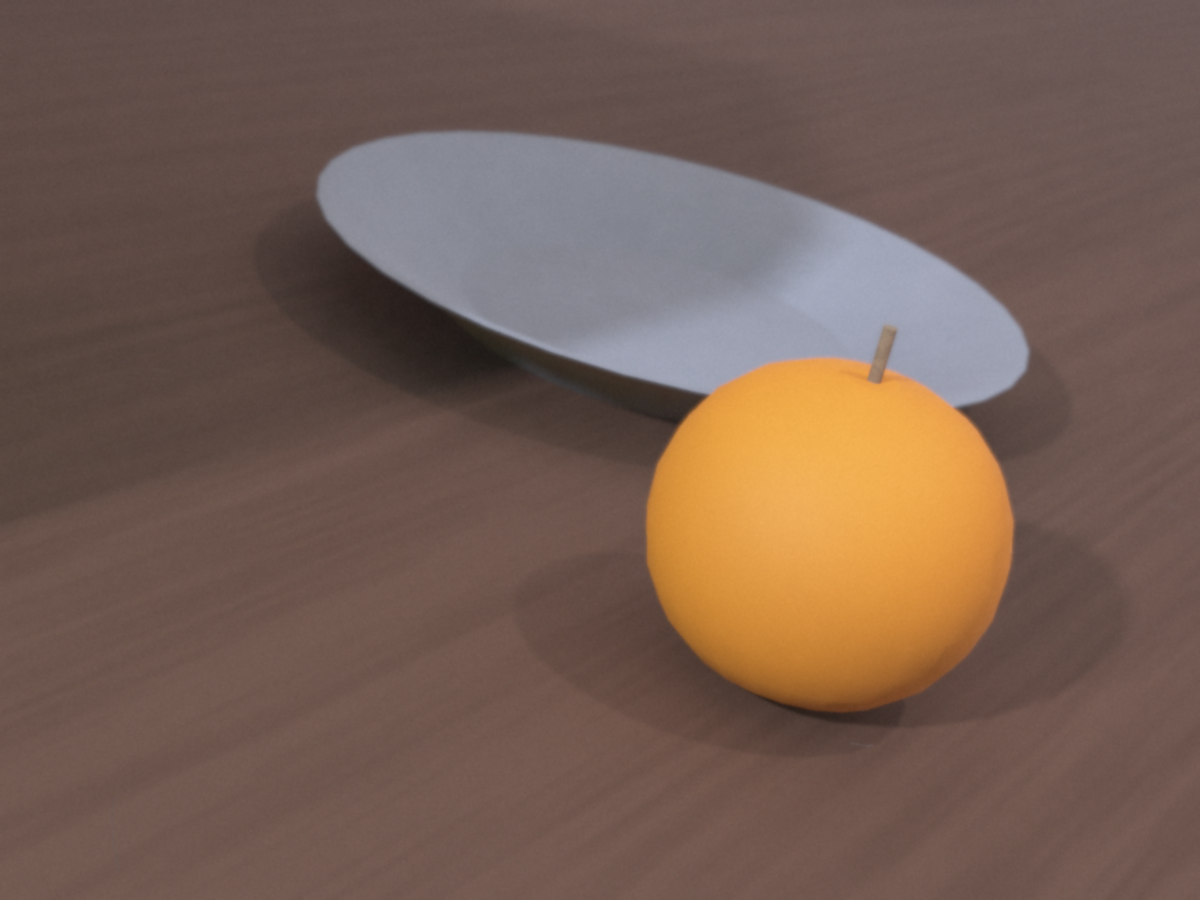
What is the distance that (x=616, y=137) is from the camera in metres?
0.694

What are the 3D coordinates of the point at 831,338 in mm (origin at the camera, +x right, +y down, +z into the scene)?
(62, -30, 539)

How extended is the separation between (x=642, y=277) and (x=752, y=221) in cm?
5.1

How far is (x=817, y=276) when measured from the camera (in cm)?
56.7

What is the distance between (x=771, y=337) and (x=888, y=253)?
61 millimetres

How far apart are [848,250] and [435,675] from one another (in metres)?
0.268

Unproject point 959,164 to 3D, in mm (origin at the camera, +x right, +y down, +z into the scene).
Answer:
(139, -110, 775)

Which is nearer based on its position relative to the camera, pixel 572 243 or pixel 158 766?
pixel 158 766

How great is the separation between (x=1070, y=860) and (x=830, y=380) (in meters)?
0.090

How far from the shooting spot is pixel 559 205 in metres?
0.571

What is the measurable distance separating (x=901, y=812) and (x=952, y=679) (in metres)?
0.054

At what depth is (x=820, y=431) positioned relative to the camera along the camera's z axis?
33.4 centimetres

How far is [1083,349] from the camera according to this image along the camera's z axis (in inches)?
23.46

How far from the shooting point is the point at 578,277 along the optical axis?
537 mm

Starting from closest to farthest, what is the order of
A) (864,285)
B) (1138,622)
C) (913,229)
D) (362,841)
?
(362,841) → (1138,622) → (864,285) → (913,229)

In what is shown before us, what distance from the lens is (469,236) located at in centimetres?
53.9

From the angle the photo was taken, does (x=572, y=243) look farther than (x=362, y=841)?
Yes

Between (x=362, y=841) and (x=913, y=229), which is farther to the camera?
(x=913, y=229)

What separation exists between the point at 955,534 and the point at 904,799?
47 mm

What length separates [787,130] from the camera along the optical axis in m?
0.761

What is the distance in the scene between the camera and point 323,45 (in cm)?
71.7

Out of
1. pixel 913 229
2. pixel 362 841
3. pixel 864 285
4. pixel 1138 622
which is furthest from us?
pixel 913 229

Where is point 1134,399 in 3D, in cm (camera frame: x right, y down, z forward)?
(15.0, -1.4, 56.4)
